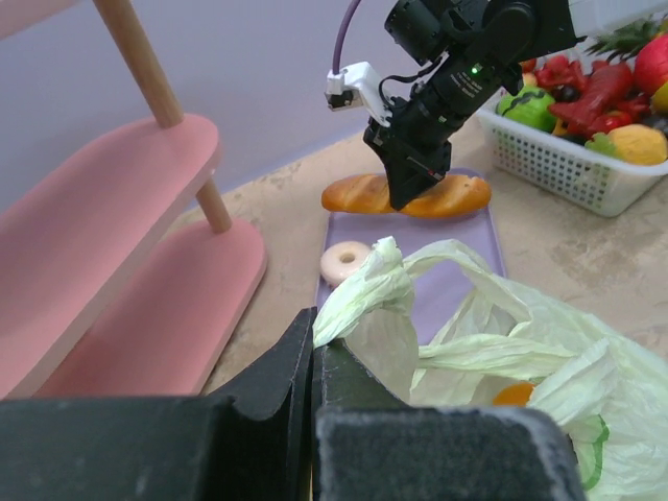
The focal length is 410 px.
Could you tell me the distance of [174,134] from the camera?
0.44 metres

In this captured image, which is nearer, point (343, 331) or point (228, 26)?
point (343, 331)

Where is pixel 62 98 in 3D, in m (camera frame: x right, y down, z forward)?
(-0.355, -0.198, 0.513)

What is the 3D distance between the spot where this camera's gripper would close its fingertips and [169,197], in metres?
0.27

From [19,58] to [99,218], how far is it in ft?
0.93

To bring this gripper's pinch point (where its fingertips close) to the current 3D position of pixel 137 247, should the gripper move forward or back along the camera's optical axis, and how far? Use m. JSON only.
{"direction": "forward", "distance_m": 0.174}

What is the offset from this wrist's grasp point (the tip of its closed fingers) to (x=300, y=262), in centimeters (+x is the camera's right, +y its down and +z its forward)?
(-4.6, -1.3, 39.8)

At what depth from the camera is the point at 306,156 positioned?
0.72 metres

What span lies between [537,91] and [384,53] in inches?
11.13

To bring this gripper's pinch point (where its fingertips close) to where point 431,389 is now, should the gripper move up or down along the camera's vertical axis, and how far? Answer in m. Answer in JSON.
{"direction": "down", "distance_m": 0.087}

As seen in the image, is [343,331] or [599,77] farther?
[599,77]

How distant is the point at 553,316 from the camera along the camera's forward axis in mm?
372

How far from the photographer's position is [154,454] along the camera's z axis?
0.03 m

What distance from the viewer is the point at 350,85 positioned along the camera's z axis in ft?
1.35

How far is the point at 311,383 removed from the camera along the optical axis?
8.9 cm

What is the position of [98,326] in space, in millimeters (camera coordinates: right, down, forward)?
(-293, 88, 488)

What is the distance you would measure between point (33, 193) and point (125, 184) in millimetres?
99

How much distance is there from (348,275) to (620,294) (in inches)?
11.74

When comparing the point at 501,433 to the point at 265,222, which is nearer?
the point at 501,433

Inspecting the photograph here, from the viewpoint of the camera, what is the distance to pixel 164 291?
20.12 inches

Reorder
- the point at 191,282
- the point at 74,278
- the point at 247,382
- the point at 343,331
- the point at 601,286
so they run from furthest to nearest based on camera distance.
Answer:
the point at 191,282, the point at 601,286, the point at 74,278, the point at 343,331, the point at 247,382

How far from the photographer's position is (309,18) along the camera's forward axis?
1.974 ft

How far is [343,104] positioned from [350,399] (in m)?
0.40

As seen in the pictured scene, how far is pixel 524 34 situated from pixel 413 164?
16.5 cm

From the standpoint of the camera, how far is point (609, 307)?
0.43 m

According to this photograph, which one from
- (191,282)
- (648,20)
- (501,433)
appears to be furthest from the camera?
(648,20)

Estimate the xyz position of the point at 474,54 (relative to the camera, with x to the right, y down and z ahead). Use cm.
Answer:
(11.6, -17.3, 35.0)
